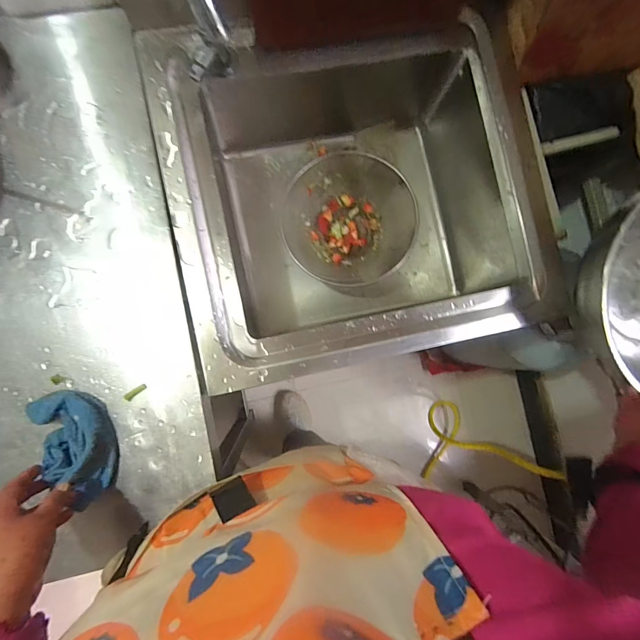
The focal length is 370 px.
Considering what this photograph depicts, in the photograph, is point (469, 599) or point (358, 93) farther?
point (358, 93)

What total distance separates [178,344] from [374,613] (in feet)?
1.463

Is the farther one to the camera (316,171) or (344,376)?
(344,376)

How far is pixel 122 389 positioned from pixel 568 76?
0.866 m

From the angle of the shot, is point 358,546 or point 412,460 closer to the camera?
point 358,546

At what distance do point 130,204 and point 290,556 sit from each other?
1.701 ft

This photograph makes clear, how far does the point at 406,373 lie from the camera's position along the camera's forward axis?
1.405 meters

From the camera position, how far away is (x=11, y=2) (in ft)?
1.672

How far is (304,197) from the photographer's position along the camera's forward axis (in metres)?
0.761

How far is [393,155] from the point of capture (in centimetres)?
81.1

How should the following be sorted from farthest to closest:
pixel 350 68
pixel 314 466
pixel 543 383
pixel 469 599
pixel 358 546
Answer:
pixel 543 383, pixel 350 68, pixel 314 466, pixel 358 546, pixel 469 599

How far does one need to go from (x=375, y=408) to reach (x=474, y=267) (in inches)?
30.86

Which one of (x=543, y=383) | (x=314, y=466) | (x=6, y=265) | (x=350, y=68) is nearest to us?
(x=314, y=466)

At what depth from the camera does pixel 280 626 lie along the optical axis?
17.4 cm

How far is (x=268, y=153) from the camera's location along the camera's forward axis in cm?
79.2

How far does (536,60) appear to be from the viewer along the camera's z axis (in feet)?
1.962

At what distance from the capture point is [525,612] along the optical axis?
0.572 feet

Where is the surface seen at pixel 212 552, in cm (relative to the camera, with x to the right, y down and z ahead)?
(-6.8, 14.7, 23.2)

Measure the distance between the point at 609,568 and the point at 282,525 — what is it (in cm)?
38.2

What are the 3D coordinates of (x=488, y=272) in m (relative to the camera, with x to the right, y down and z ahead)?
(0.310, -0.087, 0.682)

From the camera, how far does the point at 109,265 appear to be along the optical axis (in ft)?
1.764

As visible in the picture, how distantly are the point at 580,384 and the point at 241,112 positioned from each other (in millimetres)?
1205

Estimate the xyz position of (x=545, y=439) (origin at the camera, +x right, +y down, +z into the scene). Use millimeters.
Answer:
(804, 429, 1320)
